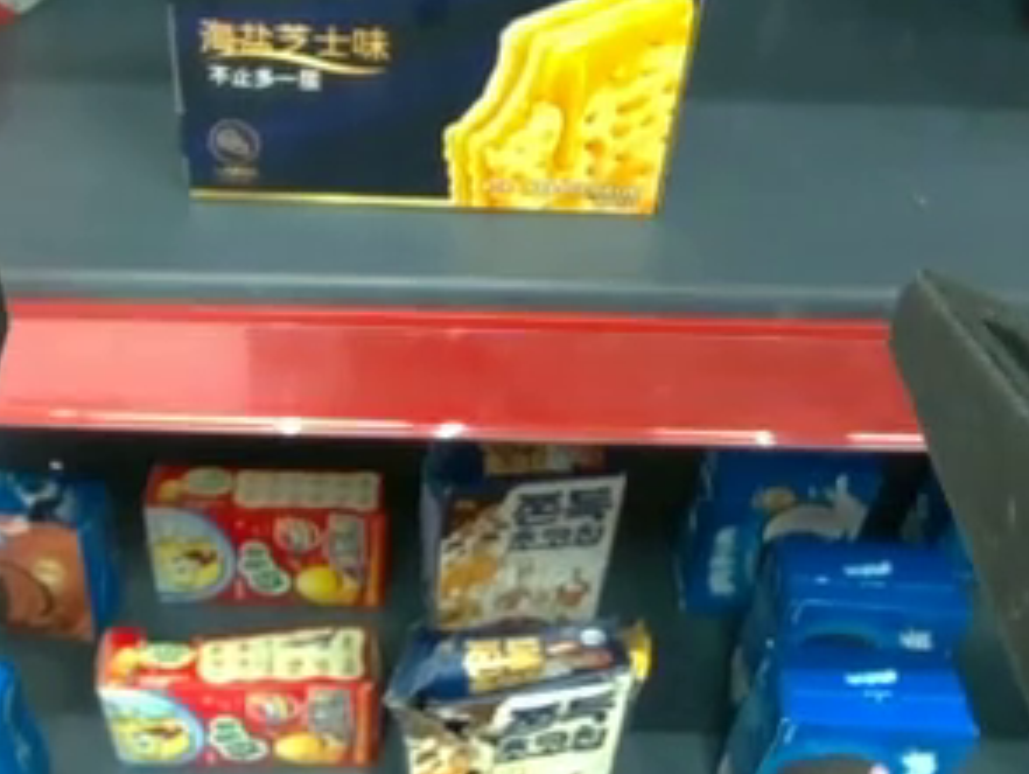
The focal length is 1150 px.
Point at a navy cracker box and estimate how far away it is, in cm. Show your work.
Pixel: (439, 36)
Edges: (168, 24), (696, 45)
Size in pixels = √((696 − 168)² + (45 − 24)²) = 528 px
Real size ≈ 15.5 cm
Distance = focal length × real size / size in pixels = 1150 × 15.5 / 528 = 33.8 cm
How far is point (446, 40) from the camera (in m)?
0.335
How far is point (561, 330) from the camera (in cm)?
33.5
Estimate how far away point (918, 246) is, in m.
0.366
